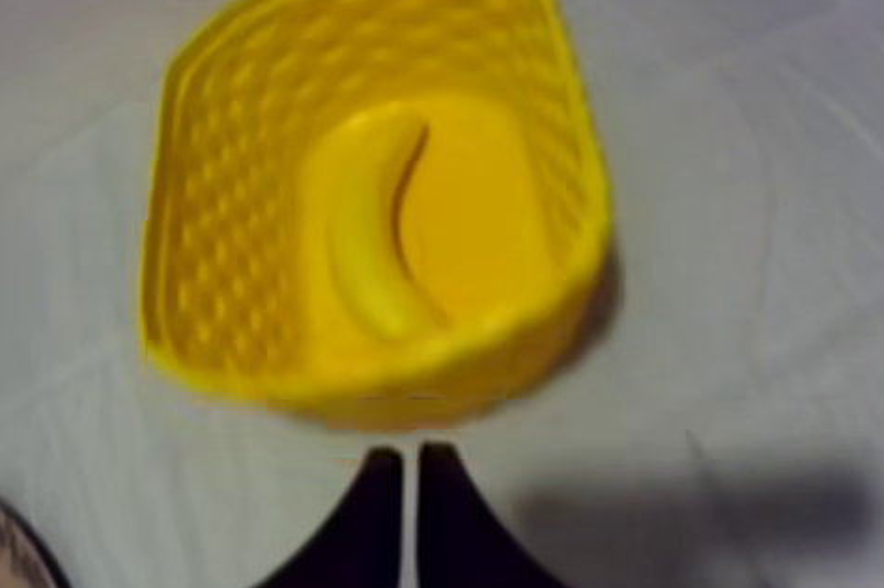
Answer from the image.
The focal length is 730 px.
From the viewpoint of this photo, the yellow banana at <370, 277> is 364 millimeters away.
